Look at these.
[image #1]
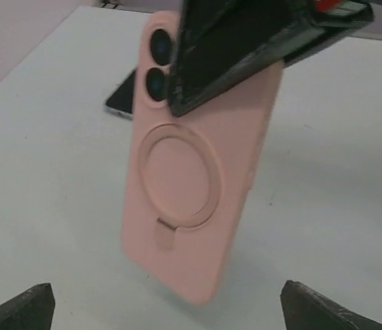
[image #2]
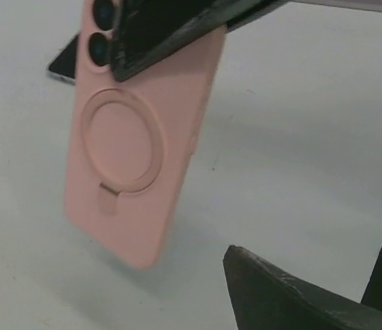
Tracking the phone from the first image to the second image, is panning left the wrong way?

no

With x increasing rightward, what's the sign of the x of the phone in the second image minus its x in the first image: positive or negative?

negative

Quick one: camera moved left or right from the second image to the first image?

left

